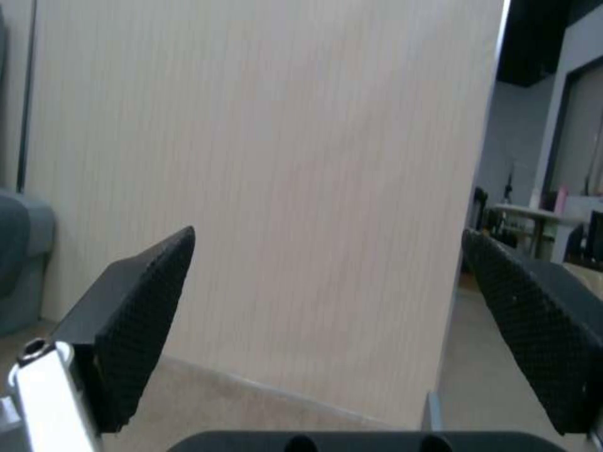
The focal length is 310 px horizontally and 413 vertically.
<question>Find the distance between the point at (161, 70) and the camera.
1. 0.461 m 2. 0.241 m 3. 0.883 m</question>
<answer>3</answer>
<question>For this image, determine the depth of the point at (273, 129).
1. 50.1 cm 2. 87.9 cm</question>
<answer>2</answer>
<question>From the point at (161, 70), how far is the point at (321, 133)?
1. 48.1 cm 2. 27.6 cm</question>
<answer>1</answer>
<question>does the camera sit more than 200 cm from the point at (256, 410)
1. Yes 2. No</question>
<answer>2</answer>
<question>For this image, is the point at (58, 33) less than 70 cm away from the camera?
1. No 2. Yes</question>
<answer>1</answer>
